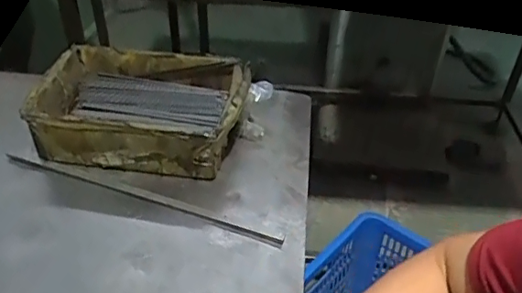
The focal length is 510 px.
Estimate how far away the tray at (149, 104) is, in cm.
65.9
